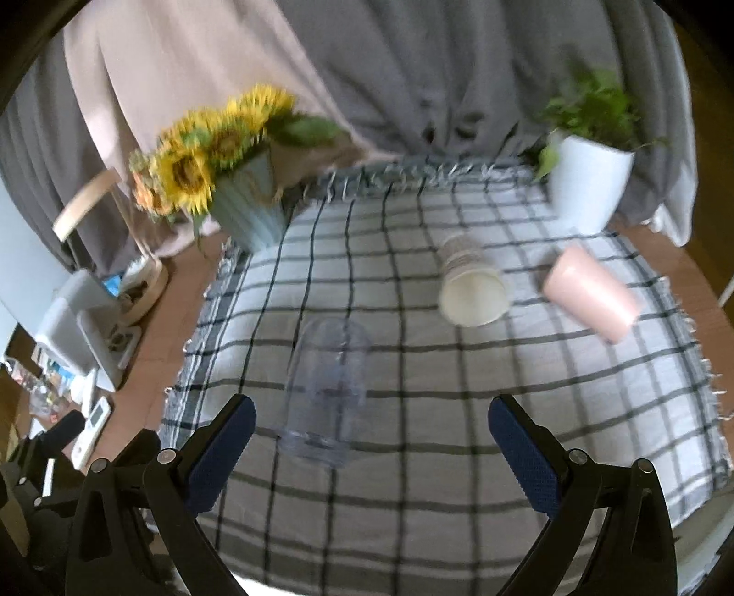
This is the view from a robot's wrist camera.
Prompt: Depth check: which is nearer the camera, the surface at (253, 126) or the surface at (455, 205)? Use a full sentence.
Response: Between the surface at (253, 126) and the surface at (455, 205), the one that comes first in depth is the surface at (253, 126).

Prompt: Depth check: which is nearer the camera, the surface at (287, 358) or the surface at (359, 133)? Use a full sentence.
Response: Between the surface at (287, 358) and the surface at (359, 133), the one that comes first in depth is the surface at (287, 358).

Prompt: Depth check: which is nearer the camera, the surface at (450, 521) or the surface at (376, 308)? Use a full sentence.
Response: Between the surface at (450, 521) and the surface at (376, 308), the one that comes first in depth is the surface at (450, 521).

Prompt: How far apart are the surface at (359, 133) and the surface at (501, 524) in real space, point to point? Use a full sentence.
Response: The 3D distance between the surface at (359, 133) and the surface at (501, 524) comes to 620 mm.

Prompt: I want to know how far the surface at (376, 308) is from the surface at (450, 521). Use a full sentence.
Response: The real-world distance between the surface at (376, 308) and the surface at (450, 521) is approximately 234 mm.

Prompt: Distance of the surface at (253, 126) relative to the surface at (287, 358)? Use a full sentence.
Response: Measured point to point, the surface at (287, 358) and the surface at (253, 126) are 296 mm apart.

